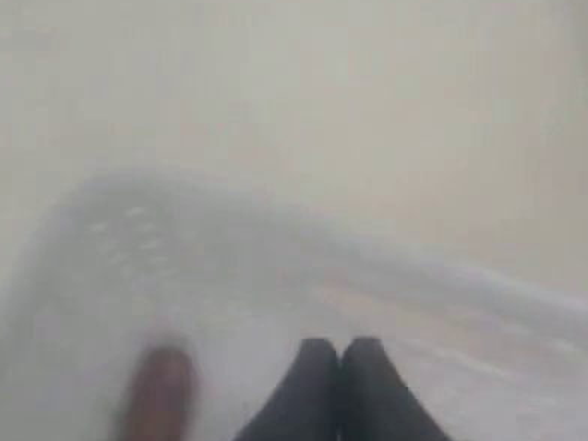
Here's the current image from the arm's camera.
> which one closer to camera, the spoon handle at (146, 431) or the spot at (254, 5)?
It looks like the spoon handle at (146, 431) is nearer.
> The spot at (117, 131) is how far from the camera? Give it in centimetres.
About 25.1 cm.
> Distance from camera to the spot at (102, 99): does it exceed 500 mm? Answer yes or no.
No.
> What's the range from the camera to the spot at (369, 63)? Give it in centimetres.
Depth: 26.5 cm.
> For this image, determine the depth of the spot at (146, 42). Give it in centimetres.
26.5 cm, roughly.
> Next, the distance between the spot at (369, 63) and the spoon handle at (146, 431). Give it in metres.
Close to 0.145 m.
